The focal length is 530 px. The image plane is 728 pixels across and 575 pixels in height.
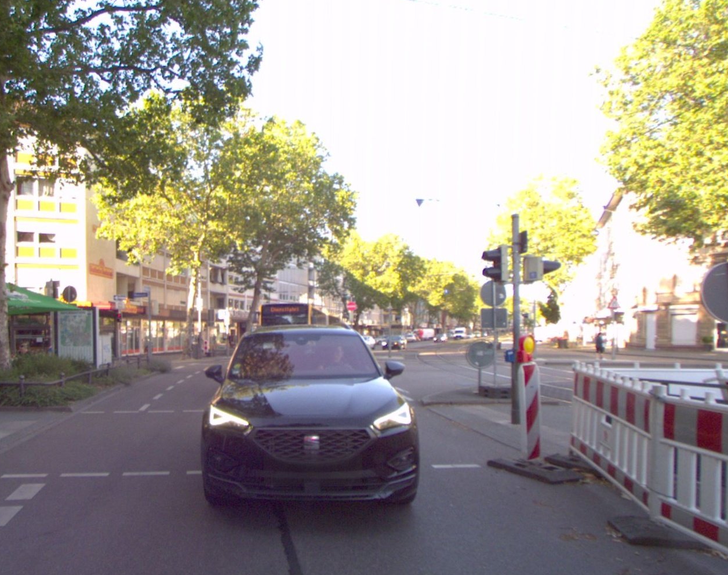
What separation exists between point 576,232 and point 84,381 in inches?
2087

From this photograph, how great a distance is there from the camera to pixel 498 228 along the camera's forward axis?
65494 millimetres

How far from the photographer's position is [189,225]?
3294 cm

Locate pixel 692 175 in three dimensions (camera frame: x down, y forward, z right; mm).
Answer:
(-5430, 32826, 15847)

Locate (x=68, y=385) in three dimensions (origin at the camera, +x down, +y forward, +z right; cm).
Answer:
(224, 1101, -698)

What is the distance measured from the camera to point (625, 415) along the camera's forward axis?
15.9ft

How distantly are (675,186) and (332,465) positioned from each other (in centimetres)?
3362

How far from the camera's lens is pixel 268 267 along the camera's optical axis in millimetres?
45897

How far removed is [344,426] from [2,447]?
235 inches

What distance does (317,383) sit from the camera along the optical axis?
5.13m

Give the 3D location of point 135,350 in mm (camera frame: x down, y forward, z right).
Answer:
(4613, 37148, -17550)

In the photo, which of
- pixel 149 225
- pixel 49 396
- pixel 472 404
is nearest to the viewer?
pixel 49 396

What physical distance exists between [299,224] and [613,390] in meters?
36.5

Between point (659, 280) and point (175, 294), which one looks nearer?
point (175, 294)

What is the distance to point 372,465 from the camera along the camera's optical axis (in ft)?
12.7

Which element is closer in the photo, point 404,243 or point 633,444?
point 633,444

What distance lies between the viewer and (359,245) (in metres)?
77.3

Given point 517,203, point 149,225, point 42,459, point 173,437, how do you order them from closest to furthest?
point 42,459
point 173,437
point 149,225
point 517,203

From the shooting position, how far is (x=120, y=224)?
1139 inches

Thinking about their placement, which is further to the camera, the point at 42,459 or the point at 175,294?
the point at 175,294

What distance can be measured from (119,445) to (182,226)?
28674 millimetres

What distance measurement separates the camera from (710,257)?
47.8 meters

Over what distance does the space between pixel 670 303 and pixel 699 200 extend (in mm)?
19774
